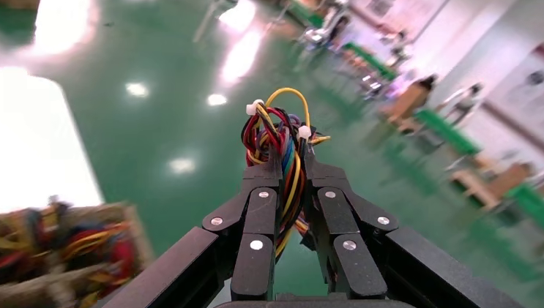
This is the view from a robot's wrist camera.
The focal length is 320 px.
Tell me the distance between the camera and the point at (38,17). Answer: Approx. 7.2 feet.
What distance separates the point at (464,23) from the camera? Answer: Approx. 17.6 feet.
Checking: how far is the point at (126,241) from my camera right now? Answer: Approx. 1.3 feet.
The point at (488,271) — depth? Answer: Approx. 10.7 feet.
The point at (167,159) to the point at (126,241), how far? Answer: Approx. 5.2 feet.
